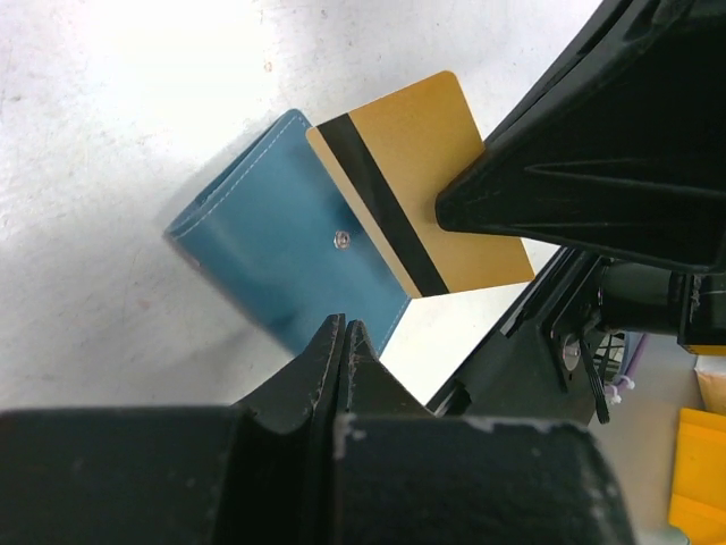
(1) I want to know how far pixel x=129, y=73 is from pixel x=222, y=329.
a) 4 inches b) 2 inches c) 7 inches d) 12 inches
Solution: a
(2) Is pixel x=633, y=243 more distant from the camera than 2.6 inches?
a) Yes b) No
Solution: a
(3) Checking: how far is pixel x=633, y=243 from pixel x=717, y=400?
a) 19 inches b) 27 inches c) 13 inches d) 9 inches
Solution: b
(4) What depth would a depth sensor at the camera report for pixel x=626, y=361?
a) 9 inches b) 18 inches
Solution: b
